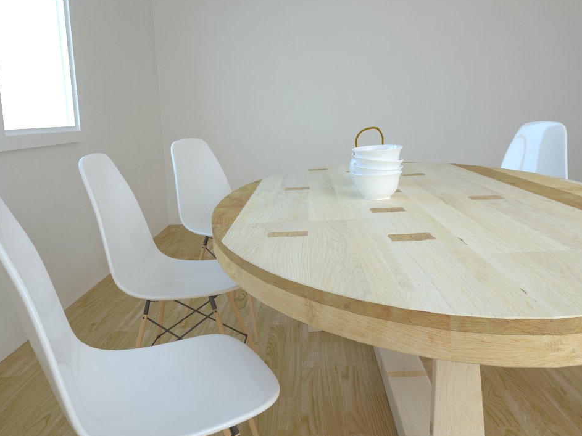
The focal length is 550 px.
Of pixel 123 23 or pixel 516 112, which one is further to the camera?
pixel 516 112

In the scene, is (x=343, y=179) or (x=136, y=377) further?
(x=343, y=179)

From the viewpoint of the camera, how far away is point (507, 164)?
2807mm

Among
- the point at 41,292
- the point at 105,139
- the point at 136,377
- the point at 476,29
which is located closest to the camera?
the point at 41,292

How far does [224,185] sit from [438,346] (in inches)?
87.9

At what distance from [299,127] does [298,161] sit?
1.04ft

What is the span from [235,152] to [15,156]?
106 inches

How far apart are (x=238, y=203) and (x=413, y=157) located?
3.64m

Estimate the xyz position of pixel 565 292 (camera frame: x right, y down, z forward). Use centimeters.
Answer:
(39, 10, 78)

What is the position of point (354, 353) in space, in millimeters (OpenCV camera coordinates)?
(264, 559, 2312)

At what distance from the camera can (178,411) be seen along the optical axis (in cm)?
106

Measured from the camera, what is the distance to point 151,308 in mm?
2974

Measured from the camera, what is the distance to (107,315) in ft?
9.53

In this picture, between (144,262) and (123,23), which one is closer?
(144,262)

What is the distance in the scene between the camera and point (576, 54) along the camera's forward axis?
15.9 feet

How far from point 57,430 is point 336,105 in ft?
12.4

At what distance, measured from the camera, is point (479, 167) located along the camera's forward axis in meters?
2.36

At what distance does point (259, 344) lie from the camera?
96.3 inches

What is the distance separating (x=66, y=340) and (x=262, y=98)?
4067mm

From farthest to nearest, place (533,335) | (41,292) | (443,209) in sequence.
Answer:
1. (443,209)
2. (41,292)
3. (533,335)

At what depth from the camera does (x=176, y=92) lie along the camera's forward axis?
5.02m

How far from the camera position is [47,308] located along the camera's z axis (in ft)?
3.70

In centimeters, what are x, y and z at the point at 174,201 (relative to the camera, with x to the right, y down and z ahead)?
(-111, -16, 522)
